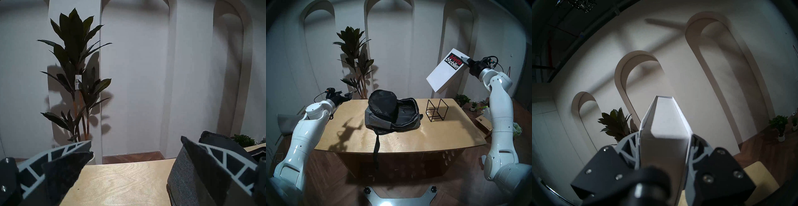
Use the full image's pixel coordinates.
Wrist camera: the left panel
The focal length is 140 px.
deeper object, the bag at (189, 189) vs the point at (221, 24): the point at (221, 24)
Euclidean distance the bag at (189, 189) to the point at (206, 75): 1.61 meters
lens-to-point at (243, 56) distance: 1.82 meters
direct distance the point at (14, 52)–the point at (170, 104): 1.83 meters
